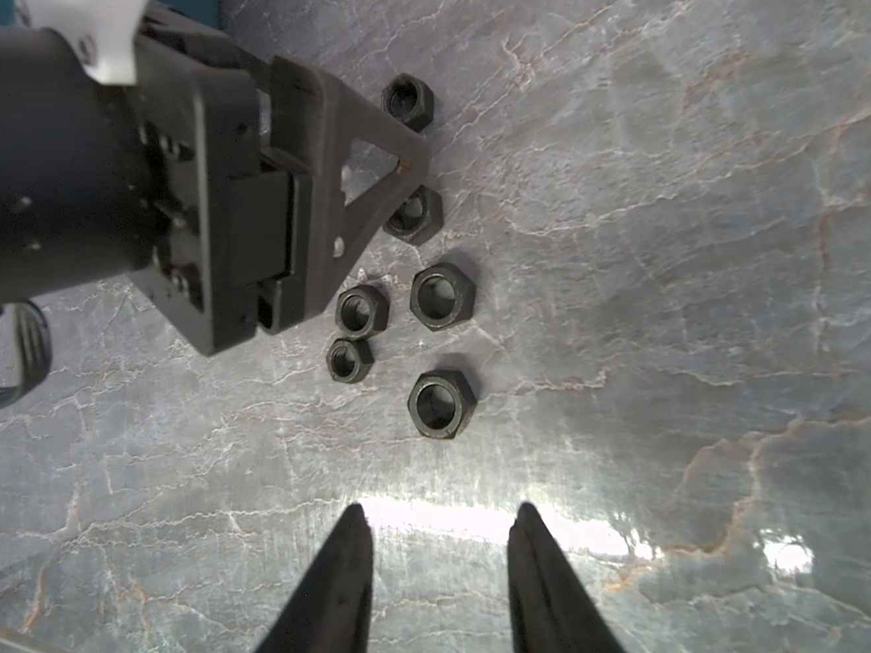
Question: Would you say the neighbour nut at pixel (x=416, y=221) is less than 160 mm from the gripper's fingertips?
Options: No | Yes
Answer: Yes

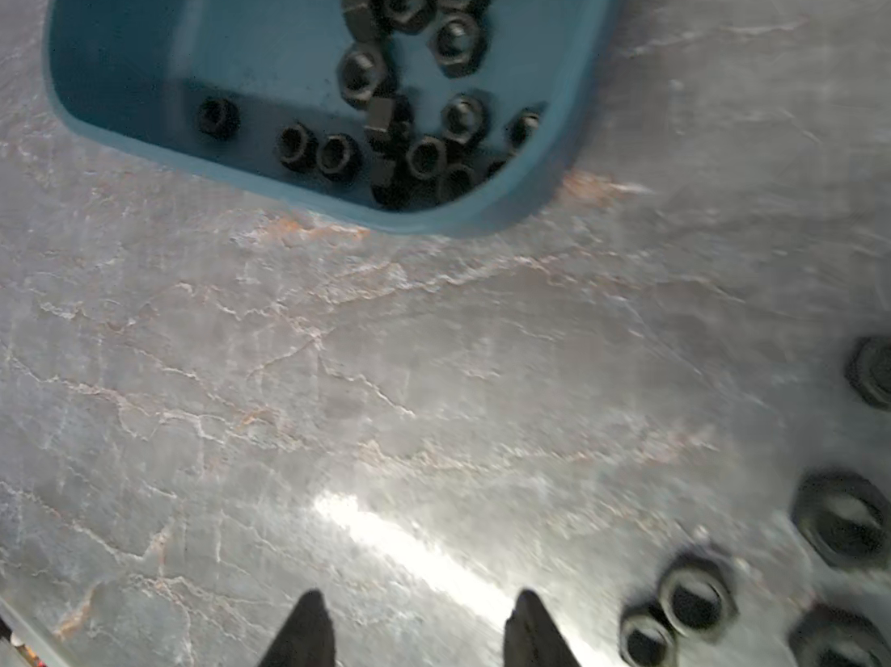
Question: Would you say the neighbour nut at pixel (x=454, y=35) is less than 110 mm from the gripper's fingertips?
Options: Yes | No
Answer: No

